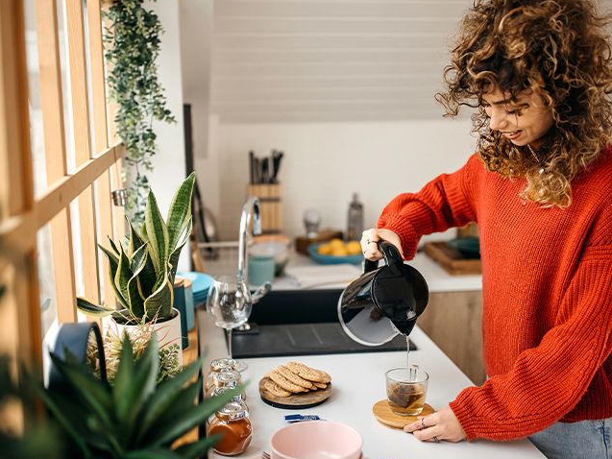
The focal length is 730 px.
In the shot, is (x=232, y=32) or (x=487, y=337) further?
(x=232, y=32)

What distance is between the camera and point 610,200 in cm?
146

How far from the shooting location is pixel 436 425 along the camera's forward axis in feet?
5.00

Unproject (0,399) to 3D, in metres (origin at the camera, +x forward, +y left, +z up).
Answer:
(0.64, 0.27, -0.15)

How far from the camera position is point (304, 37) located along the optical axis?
337 centimetres

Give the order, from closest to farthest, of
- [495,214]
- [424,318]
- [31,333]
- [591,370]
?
[31,333], [591,370], [495,214], [424,318]

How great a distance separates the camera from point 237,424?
4.77ft

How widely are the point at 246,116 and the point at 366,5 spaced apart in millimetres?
913

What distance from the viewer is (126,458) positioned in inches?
34.2

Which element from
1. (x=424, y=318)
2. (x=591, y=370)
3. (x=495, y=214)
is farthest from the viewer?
(x=424, y=318)

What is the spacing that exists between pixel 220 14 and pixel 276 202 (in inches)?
40.8

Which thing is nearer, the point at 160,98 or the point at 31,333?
the point at 31,333

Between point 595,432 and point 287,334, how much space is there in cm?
100

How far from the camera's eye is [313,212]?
12.8 feet

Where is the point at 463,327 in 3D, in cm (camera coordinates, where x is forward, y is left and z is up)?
(325, -70, -44)

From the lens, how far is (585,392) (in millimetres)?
1511

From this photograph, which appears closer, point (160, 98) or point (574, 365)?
point (574, 365)

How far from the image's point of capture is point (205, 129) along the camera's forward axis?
373 cm

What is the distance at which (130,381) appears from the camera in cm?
88

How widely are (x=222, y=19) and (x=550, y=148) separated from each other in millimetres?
2044

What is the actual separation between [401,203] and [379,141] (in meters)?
1.96

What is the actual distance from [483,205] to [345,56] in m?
1.89

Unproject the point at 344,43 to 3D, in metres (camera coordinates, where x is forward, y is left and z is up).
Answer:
(3.43, -0.18, 0.87)
